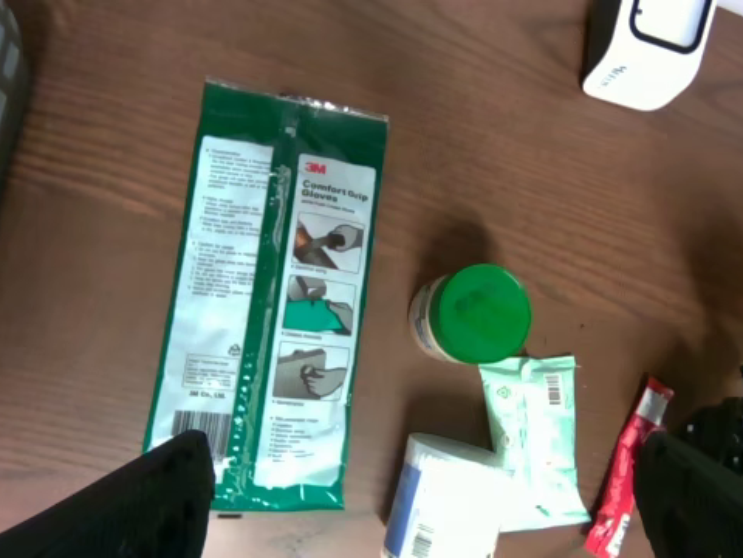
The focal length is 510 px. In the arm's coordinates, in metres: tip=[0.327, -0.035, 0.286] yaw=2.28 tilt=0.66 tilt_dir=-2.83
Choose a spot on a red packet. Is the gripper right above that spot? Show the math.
Red packet: at (607, 535)
Spot straight below the gripper: (308, 381)
Offset right in the image ≈ 0.250 m
Offset up in the image ≈ -0.128 m
Image right, in the arm's axes = (cos(yaw), sin(yaw)) = (cos(2.28), sin(2.28)) = (-0.651, 0.759)
Image up, in the arm's axes = (-sin(yaw), cos(yaw)) = (-0.759, -0.651)
Move = offset right × image right + offset up × image up = 0.250 × (-0.651, 0.759) + (-0.128) × (-0.759, -0.651) = (-0.066, 0.273) m
New position = tip + move = (0.327, -0.035) + (-0.066, 0.273) = (0.261, 0.238) m
Length of the move = √((-0.066)² + 0.273²) = 0.281 m
Lined up (within 0.02 m)? 0.281 ≥ 0.02, so no
